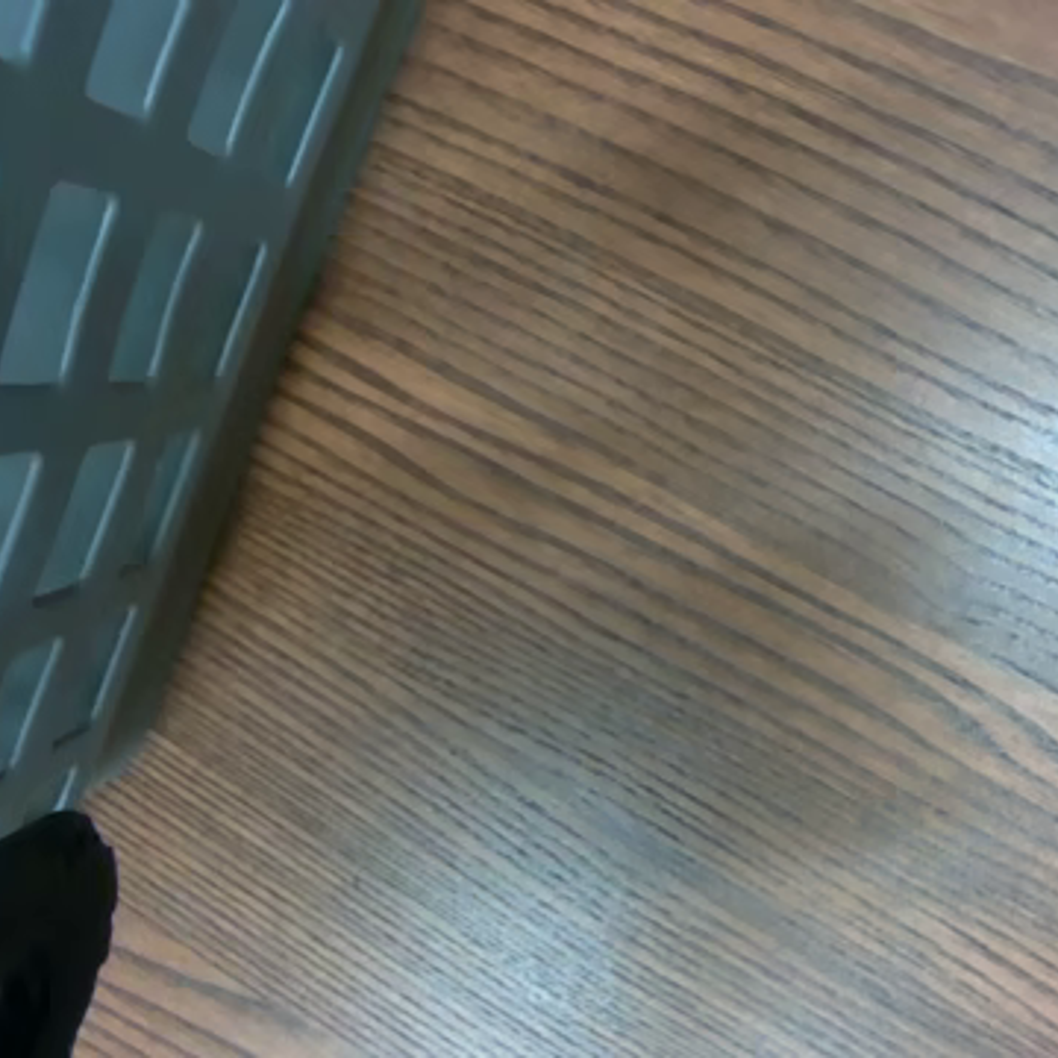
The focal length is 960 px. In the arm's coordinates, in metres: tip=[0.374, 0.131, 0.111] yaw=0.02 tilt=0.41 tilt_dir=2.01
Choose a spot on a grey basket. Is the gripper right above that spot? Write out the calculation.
Grey basket: pixel (10, 189)
Going straight down, the gripper lands at: (709, 639)
Error right in the image ≈ -0.083 m
Error up in the image ≈ 0.075 m
Image right, in the arm's axes = (cos(yaw), sin(yaw)) = (cos(0.02), sin(0.02)) = (1.000, 0.020)
Image up, in the arm's axes = (-sin(yaw), cos(yaw)) = (-0.020, 1.000)
Move = error right · image right + error up · image up = -0.083 · (1.000, 0.020) + 0.075 · (-0.020, 1.000) = (-0.085, 0.073) m
Target = tip + move = (0.374, 0.131) + (-0.085, 0.073) = (0.289, 0.204) m
Distance to move = √((-0.085)² + 0.073²) = 0.112 m
Lined up (within 0.02 m)? 0.112 ≥ 0.02, so no
